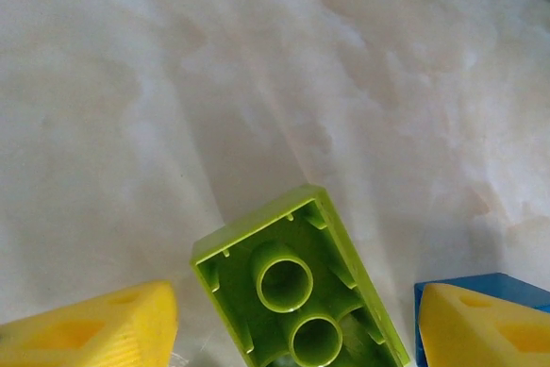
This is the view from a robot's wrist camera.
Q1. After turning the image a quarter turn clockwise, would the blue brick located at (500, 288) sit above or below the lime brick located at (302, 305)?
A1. below

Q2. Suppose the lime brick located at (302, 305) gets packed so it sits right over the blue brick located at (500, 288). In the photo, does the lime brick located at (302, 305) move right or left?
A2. right

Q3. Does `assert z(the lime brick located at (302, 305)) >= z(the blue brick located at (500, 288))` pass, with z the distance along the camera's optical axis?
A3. no

